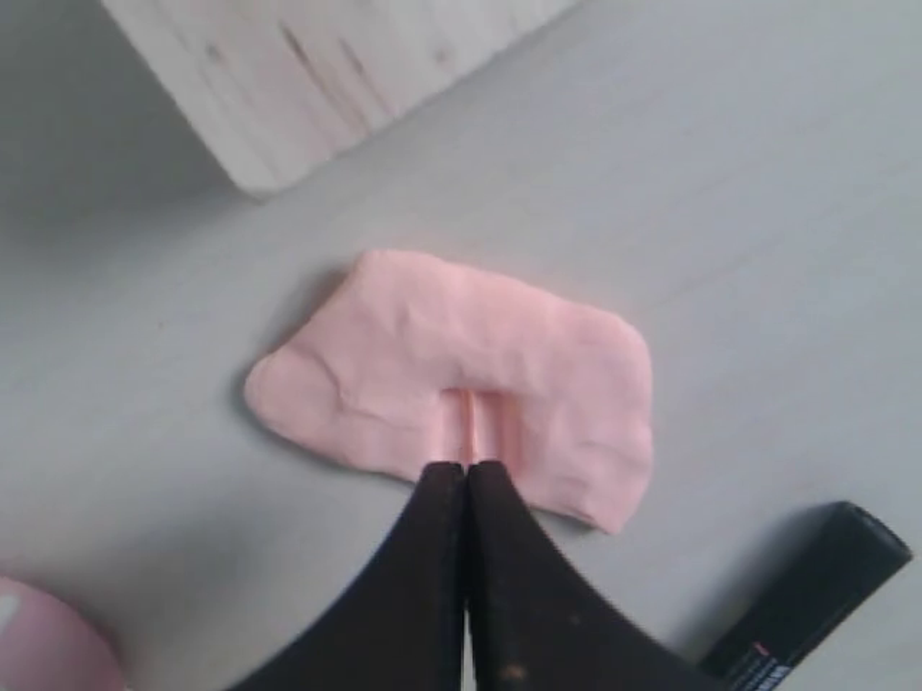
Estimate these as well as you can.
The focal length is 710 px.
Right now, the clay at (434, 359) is 36 mm from the gripper tips.
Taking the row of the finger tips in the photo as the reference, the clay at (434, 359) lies above it.
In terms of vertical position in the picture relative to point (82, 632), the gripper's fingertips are further up.
